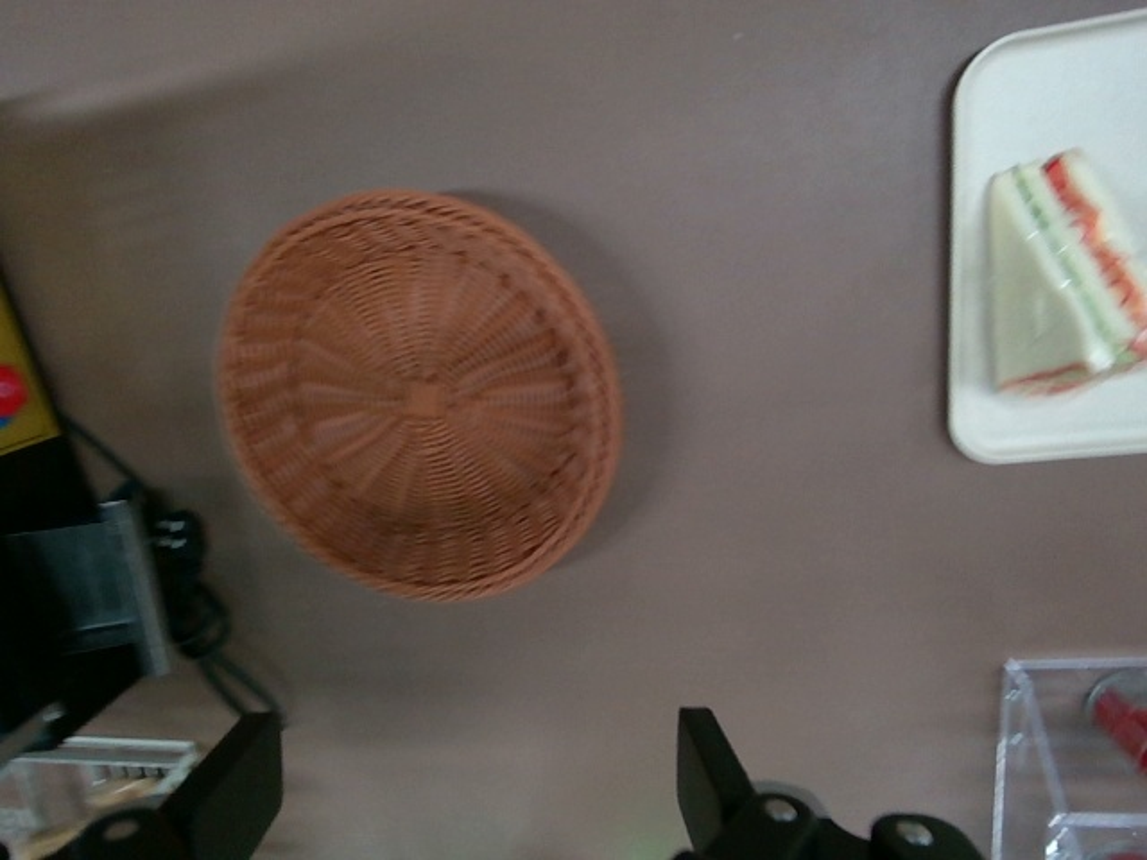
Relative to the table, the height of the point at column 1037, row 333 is 4 centimetres.
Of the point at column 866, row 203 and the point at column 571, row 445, the point at column 866, row 203 is lower.
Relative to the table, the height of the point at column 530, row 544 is 4 centimetres.
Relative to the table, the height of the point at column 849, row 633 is 0 centimetres.
